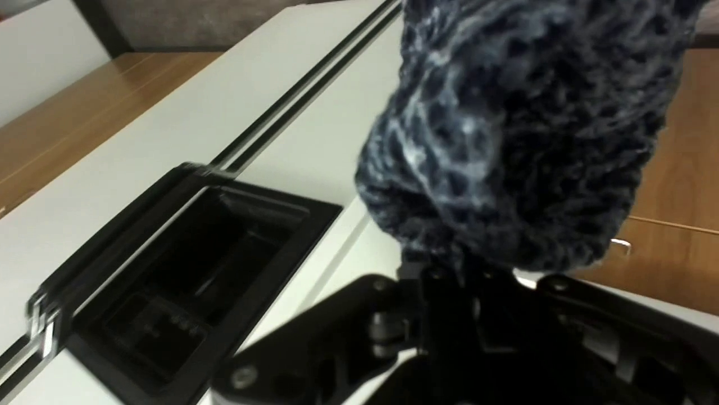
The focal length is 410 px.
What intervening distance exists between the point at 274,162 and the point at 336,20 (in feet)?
2.350

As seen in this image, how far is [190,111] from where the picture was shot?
1152 millimetres

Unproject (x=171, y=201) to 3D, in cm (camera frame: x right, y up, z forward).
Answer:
(-33.2, 0.4, 72.2)

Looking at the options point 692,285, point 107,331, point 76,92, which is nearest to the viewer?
point 692,285

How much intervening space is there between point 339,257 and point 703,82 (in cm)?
73.7

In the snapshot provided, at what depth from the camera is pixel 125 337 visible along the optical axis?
61.2cm

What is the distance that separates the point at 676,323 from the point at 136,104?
2.236 meters

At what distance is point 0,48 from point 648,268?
118.83 inches

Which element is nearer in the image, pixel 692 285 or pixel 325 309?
pixel 325 309

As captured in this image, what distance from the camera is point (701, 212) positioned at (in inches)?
22.03

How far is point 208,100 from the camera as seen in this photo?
1.168 m

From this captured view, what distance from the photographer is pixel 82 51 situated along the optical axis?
258.5 centimetres

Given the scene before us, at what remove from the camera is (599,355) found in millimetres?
108

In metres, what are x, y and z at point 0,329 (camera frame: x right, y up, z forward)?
(-0.609, -0.213, 0.697)

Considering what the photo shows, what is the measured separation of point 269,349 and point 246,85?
117.5cm

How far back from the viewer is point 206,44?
223.0cm

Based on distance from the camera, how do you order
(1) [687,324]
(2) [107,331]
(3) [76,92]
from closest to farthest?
(1) [687,324] → (2) [107,331] → (3) [76,92]

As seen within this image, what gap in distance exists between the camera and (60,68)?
248.8cm

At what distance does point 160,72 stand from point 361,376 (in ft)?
8.106

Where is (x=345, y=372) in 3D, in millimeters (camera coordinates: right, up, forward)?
(-4, -44, 108)

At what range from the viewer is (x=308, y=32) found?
1.331m

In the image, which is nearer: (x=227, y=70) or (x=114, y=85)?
(x=227, y=70)
